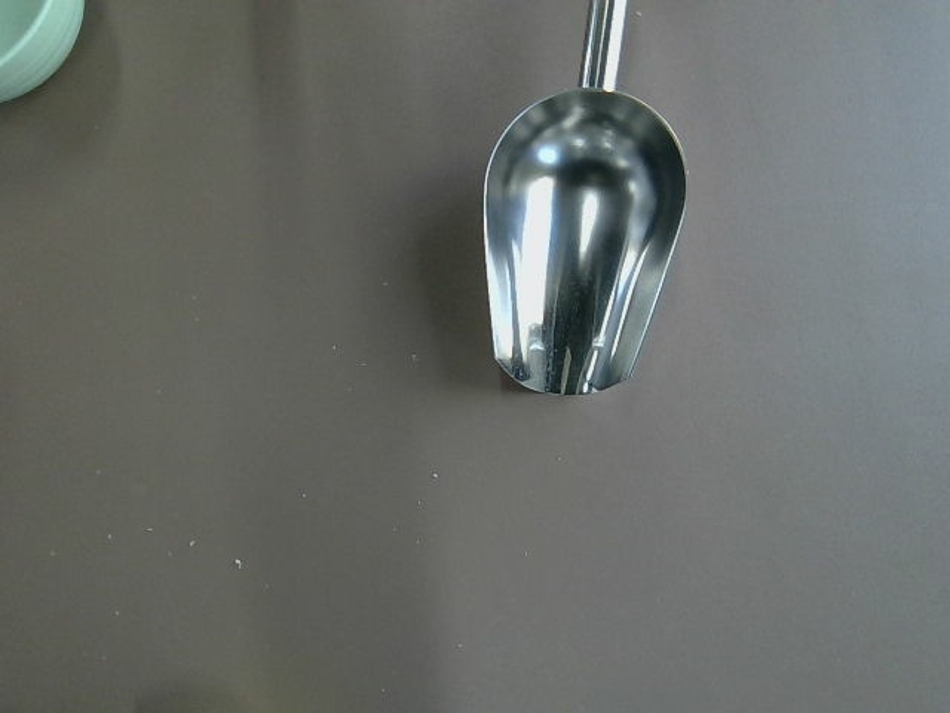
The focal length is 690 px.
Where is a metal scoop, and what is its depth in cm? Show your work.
Pixel: (585, 181)
Opposite edges: (486, 196), (685, 196)
Span in the image = 685 - 486 = 199 px
Actual span ≈ 9.4 cm
Distance = focal length × actual span / span in the image = 690 × 9.4 / 199 = 32.6 cm
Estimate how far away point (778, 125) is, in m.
0.362
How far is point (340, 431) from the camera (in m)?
0.361
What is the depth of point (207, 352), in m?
0.370
